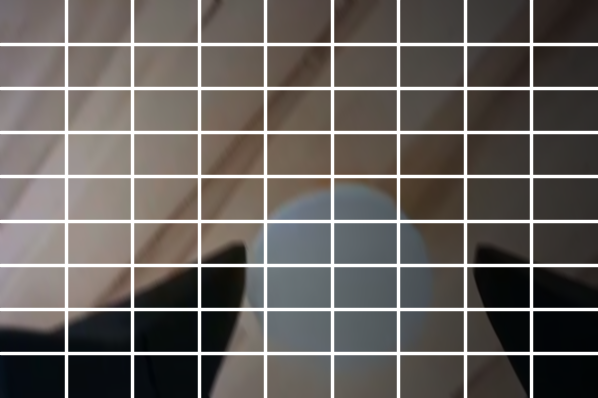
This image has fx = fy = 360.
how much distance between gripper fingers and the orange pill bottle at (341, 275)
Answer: 2.5 cm
